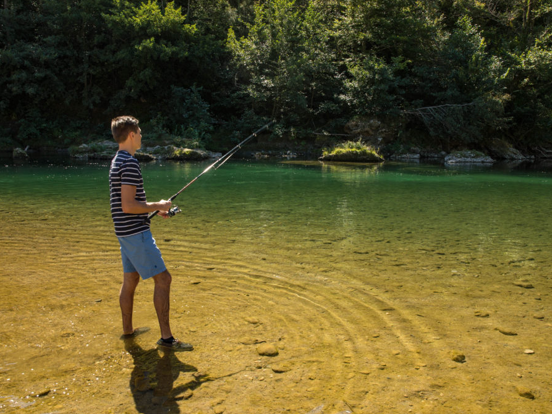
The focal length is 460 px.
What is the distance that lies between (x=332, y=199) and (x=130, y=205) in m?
8.73

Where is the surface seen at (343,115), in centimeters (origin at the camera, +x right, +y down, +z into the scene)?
(484, -651, 3240)

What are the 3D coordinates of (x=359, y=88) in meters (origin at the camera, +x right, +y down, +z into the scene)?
(5.46, -7.77, 29.84)

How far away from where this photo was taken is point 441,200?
11981 millimetres

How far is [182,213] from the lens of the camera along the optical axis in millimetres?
9543

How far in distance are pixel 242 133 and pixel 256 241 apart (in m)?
25.8

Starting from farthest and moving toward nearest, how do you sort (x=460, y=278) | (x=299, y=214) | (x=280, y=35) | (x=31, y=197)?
(x=280, y=35) → (x=31, y=197) → (x=299, y=214) → (x=460, y=278)

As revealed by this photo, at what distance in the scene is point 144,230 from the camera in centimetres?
371

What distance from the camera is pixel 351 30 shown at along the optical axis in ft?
105

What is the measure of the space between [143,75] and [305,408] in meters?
31.6

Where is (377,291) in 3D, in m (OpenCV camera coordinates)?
(1.11, 0.93, 4.95)

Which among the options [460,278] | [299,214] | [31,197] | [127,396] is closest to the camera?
[127,396]

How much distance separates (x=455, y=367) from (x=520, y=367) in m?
0.49

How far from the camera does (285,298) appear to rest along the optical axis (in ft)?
15.6

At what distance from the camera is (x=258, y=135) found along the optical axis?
33011 millimetres

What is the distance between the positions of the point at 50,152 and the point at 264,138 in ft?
47.9

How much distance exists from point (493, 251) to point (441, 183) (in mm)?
10084

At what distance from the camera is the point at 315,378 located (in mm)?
3240

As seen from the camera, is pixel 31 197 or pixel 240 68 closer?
pixel 31 197

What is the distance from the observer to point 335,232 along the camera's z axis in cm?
788

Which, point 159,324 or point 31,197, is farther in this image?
point 31,197

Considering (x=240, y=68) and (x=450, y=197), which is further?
(x=240, y=68)

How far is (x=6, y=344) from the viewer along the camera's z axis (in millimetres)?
3665
